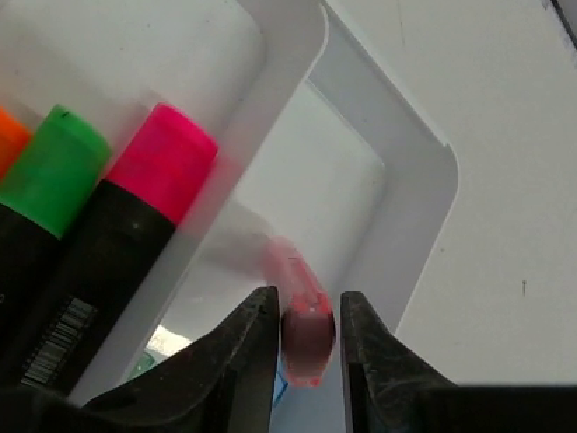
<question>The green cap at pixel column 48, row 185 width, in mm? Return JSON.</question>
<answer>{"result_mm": 22}</answer>
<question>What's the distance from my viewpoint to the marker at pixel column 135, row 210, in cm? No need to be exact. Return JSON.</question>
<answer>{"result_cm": 17}</answer>
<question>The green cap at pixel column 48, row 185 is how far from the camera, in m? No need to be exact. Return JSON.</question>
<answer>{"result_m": 0.15}</answer>
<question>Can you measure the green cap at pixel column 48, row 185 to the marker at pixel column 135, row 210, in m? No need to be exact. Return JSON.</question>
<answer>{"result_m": 0.03}</answer>
